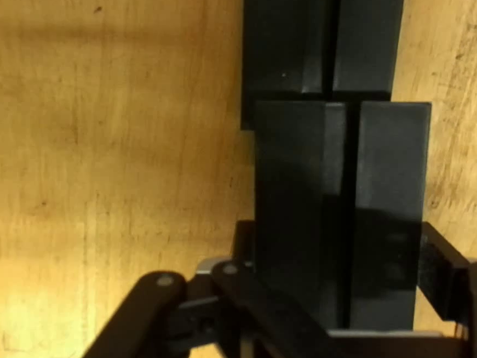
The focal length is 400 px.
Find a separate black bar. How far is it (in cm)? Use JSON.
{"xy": [392, 145], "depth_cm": 13.9}
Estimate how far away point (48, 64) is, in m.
0.172
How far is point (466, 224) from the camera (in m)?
0.206
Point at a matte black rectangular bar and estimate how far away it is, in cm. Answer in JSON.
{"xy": [286, 13], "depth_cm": 14.9}
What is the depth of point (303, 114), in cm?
14.0
